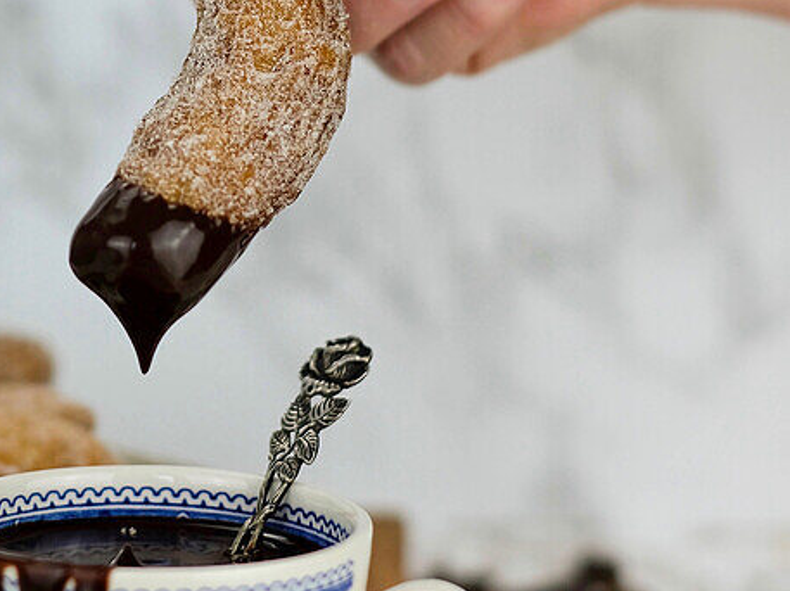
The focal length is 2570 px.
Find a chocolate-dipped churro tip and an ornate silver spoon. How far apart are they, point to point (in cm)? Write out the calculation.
Chocolate-dipped churro tip: at (222, 99), depth ≈ 50.1 cm
Ornate silver spoon: at (303, 431), depth ≈ 48.6 cm
Offset across the image ≈ 6.4 cm
Depth offset = 50.1 − 48.6 = 1.5 cm
Distance = √(offset across the image² + depth offset²) = √(6.4² + 1.5²) = 6.6 cm
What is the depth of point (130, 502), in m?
0.50
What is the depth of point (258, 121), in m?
0.50
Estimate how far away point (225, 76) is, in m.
0.50
